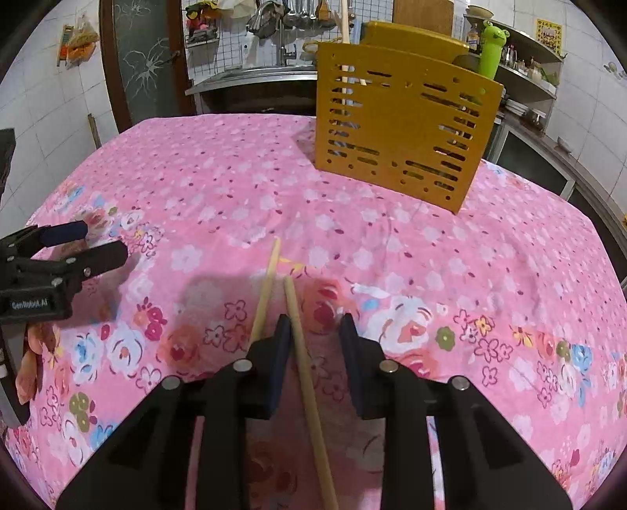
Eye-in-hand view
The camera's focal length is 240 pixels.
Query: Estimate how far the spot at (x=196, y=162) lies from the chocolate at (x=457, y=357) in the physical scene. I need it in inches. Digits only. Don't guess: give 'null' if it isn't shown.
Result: null
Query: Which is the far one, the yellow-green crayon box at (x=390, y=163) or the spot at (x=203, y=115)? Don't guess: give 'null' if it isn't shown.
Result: null
Query: Find the table and give the pixel. Don't guess: give 'null' if it isn't shown.
Result: (x=234, y=188)
